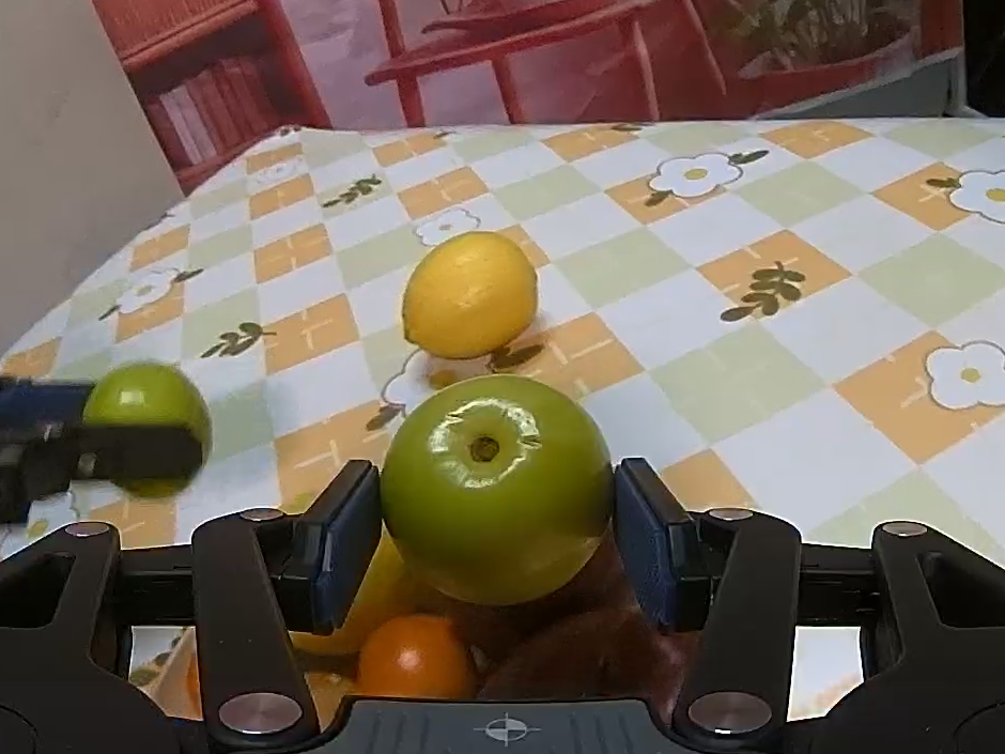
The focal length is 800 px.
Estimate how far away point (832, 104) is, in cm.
113.6
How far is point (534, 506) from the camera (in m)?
0.127
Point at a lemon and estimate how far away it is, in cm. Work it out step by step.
Pixel: (470, 294)
Edge pixels: (403, 295), (537, 295)
Size in the image = 537 - 403 = 134 px
Physical size: about 6.0 cm
Depth = focal length * physical size / size in the image = 800 * 6.0 / 134 = 35.8 cm
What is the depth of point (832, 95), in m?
1.128
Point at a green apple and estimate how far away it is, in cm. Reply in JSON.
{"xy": [494, 482], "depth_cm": 12.7}
